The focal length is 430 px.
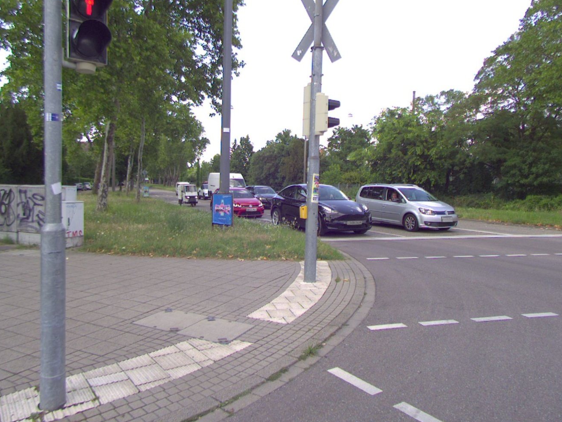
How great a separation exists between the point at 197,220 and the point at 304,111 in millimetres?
8827

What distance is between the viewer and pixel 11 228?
10.3 metres

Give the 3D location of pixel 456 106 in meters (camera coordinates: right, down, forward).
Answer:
(13.14, -7.54, 32.49)

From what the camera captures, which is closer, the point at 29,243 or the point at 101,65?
the point at 101,65

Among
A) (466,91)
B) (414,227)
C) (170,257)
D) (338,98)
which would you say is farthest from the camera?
(466,91)

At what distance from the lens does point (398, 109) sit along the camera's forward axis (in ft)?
132

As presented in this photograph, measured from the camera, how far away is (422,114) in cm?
3823

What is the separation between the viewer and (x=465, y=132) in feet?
102

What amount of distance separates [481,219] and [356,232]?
28.1 feet

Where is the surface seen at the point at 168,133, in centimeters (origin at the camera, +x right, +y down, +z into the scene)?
(-1279, -849, 4763)

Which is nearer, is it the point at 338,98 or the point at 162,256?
the point at 338,98

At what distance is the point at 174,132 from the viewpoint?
4308 centimetres

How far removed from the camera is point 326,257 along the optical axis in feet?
30.1

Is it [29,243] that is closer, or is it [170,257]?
[170,257]

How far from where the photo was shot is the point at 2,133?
1699 inches

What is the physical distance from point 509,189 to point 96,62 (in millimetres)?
38905

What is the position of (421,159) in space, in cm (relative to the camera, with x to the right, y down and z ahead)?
(1185, -417, 3643)

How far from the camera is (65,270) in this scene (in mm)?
7384

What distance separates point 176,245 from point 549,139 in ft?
117

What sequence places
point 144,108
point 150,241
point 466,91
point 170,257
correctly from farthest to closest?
point 466,91
point 144,108
point 150,241
point 170,257

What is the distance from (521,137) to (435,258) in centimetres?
2760

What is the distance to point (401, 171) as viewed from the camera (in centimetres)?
3793

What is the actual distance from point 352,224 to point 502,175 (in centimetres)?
2844
